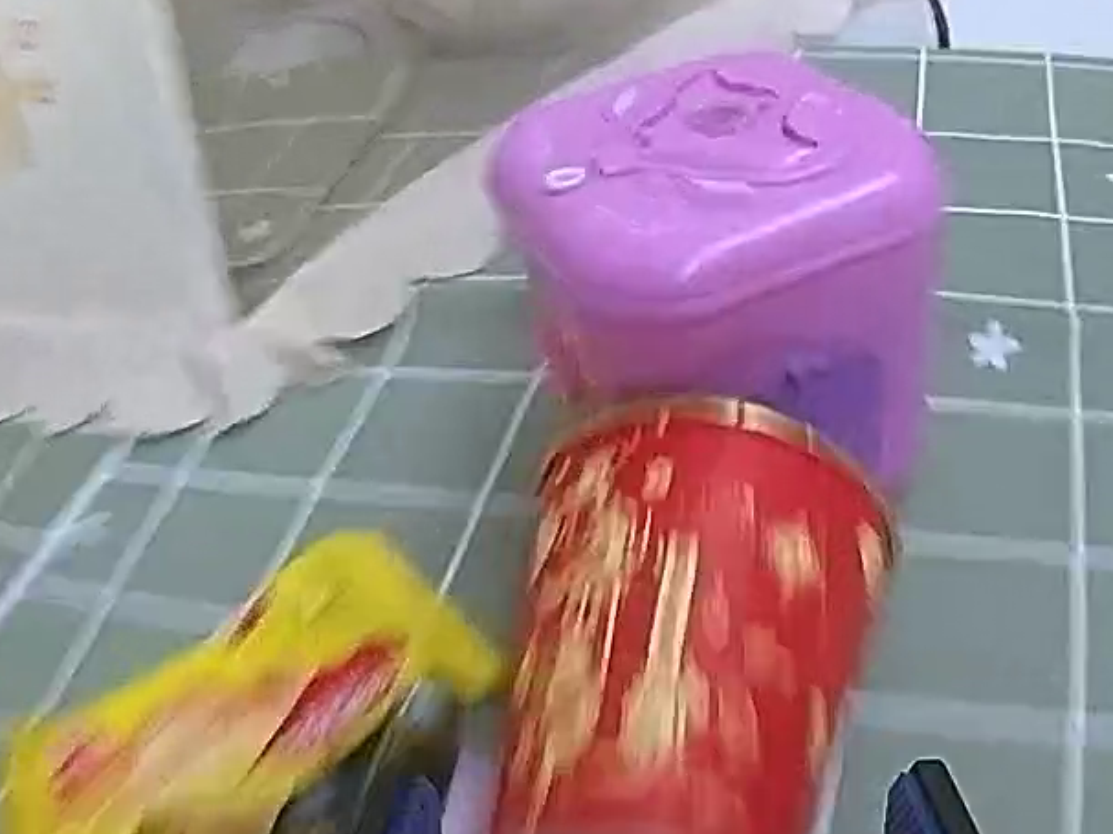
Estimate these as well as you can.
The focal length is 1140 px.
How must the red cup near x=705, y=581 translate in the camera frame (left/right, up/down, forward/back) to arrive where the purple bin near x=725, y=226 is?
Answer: right: 0.2 in, up: 2.5 in and forward: 0.5 in
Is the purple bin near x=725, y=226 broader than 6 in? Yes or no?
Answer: no
